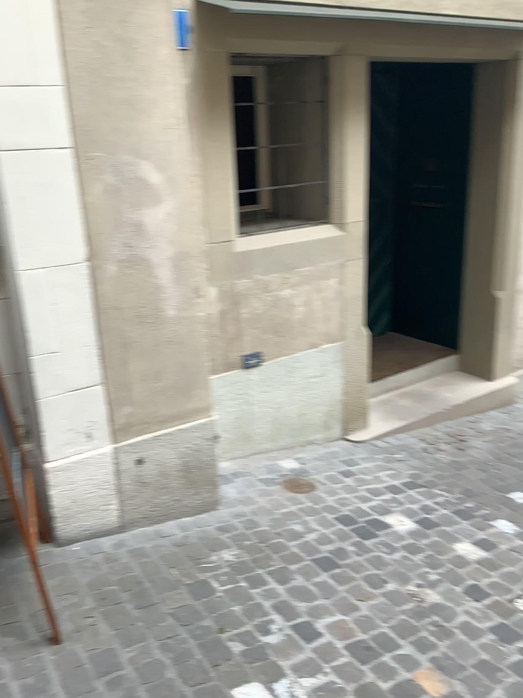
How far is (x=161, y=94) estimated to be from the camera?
244cm

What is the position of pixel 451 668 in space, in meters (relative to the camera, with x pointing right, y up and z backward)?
(0.61, -1.03, -2.19)

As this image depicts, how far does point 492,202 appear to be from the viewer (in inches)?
178

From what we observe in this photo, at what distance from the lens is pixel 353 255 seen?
3.66m

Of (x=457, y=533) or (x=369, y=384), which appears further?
(x=369, y=384)

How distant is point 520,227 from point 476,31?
1.37 metres

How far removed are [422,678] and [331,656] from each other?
29cm

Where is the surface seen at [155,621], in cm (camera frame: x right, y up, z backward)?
(-35, -91, -226)

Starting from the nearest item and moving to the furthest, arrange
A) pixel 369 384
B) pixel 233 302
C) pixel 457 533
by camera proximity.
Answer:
pixel 457 533 < pixel 233 302 < pixel 369 384

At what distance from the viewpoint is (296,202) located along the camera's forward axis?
12.6ft

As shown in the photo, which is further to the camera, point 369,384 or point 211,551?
point 369,384

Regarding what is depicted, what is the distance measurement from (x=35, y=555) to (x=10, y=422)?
776 millimetres

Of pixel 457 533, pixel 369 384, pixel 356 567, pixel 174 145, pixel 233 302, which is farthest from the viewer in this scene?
pixel 369 384

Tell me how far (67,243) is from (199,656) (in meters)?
1.45

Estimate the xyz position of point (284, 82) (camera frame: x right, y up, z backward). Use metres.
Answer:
(0.13, 1.55, -3.86)

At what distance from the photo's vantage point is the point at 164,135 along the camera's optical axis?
2480 mm

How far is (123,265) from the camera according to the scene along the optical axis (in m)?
2.51

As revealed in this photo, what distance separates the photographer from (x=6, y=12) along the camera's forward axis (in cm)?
218

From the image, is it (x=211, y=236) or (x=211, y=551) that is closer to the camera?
(x=211, y=551)

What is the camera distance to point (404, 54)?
11.4 ft

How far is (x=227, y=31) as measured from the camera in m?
2.95

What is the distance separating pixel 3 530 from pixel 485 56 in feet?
11.7

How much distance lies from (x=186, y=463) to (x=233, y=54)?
1898 mm
